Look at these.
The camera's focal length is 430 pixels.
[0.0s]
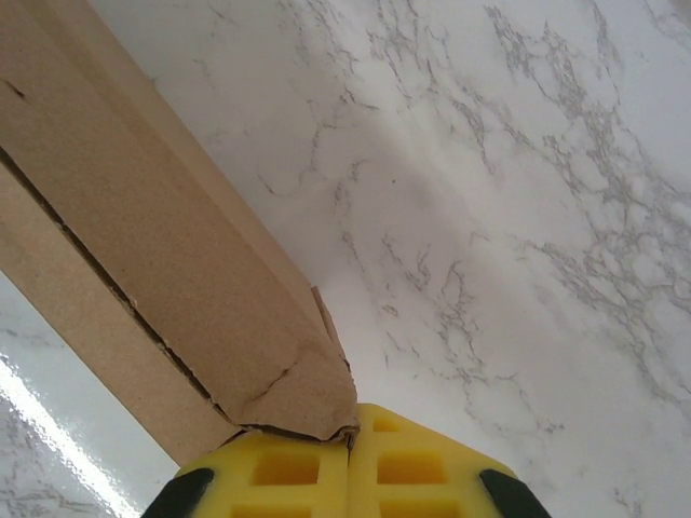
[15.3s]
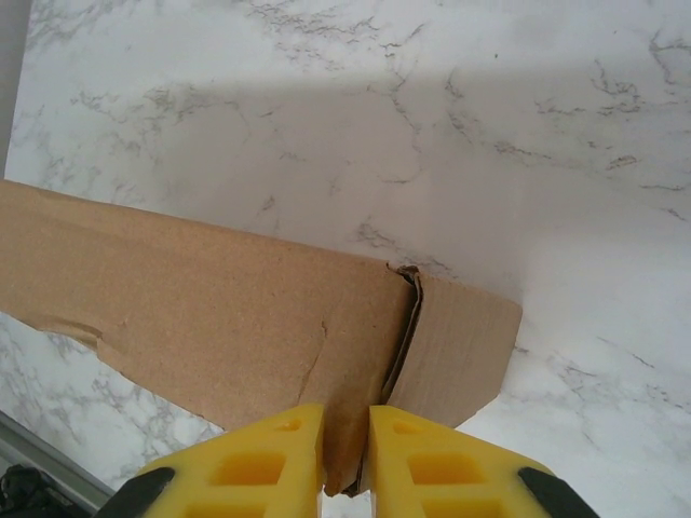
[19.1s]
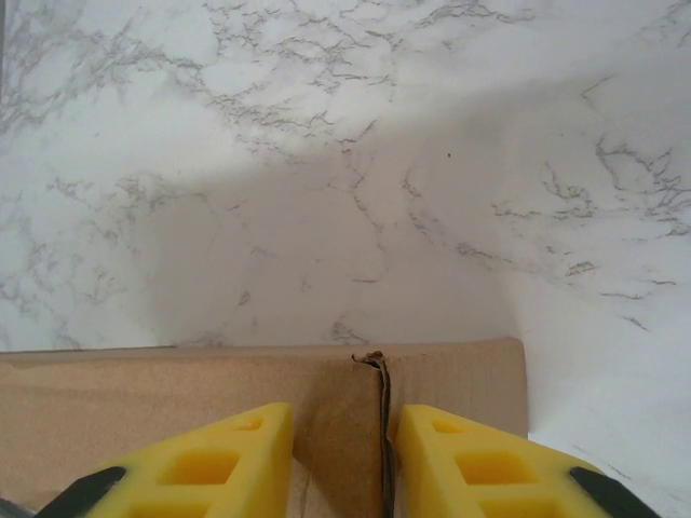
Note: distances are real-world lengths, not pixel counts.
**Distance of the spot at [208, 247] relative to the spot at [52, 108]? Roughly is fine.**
12 inches

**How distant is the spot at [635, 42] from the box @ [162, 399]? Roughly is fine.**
10 inches

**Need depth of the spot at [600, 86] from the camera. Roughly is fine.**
8 inches

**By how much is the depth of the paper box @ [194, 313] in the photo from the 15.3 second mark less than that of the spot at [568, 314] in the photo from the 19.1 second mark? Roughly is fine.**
3 inches

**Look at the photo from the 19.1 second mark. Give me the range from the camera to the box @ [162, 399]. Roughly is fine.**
5 inches

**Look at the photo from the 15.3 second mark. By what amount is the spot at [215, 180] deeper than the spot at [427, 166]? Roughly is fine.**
4 inches

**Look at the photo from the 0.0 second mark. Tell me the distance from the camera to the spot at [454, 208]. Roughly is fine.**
12 inches

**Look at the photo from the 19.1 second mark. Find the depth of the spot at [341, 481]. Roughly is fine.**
3 inches

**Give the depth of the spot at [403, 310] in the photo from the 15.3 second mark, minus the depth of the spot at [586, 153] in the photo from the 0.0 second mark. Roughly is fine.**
-10 inches

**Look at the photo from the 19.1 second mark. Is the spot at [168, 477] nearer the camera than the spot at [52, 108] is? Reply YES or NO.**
YES

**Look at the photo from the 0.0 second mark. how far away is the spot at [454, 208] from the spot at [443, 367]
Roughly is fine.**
5 inches

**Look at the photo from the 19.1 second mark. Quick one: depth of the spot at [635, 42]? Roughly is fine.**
8 inches

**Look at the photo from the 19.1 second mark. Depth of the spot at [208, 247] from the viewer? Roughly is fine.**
14 inches

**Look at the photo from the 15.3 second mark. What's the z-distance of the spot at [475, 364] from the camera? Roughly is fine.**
6 inches

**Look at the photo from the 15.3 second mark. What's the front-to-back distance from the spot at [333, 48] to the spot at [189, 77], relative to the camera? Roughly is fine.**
3 inches

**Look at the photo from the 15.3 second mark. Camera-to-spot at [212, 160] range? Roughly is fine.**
14 inches

